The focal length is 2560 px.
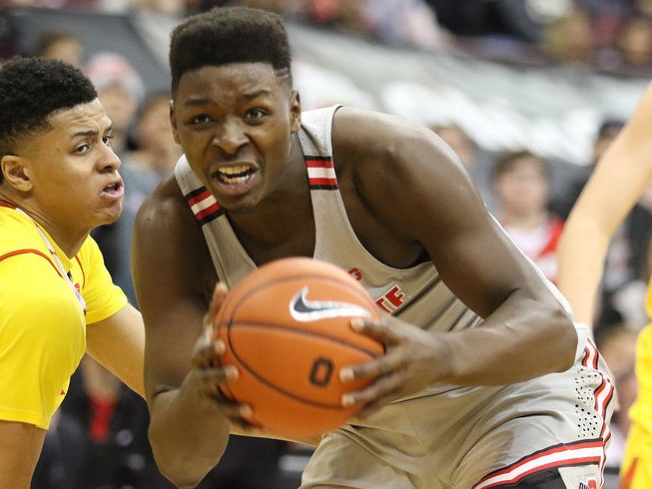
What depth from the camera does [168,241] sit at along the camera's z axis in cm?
738

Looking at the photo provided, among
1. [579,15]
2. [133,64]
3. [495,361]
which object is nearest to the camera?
[495,361]

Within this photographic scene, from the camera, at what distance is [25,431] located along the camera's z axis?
278 inches

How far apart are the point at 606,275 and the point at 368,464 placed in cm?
1132

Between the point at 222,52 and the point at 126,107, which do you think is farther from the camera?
the point at 126,107

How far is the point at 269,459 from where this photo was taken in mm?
13146

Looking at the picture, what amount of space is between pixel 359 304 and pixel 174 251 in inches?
60.2

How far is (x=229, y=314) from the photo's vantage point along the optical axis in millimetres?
6017

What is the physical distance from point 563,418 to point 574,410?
123 millimetres

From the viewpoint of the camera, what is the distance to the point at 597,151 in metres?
18.7

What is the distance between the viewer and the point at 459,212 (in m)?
6.80

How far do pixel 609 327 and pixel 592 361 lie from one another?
30.0 ft

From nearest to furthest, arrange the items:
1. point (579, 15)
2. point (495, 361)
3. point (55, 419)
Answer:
point (495, 361) < point (55, 419) < point (579, 15)

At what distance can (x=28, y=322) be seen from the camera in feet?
22.7

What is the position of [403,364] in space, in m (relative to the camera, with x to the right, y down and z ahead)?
(0.17, 0.27, 5.75)

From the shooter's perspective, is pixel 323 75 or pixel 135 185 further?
pixel 323 75

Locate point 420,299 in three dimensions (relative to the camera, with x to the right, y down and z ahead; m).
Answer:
(0.28, 0.16, 7.54)

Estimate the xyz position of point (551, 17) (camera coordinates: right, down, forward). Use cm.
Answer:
(257, -259, 2923)

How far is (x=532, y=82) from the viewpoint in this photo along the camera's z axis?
1031 inches

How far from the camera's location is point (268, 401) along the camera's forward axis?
5.96 meters

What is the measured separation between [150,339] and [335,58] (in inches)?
589

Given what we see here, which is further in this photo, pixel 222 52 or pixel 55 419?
pixel 55 419

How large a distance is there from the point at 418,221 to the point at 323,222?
38cm
